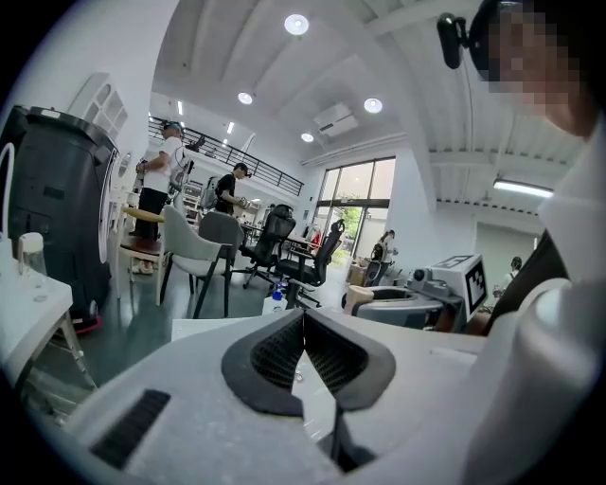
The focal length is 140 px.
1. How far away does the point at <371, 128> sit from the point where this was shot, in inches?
166.5 in
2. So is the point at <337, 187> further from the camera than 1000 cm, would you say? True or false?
false
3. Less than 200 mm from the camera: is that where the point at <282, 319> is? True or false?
true
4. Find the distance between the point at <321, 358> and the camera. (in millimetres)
79 mm
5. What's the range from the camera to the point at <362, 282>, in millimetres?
3355 mm
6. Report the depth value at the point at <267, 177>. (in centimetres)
617.4 cm
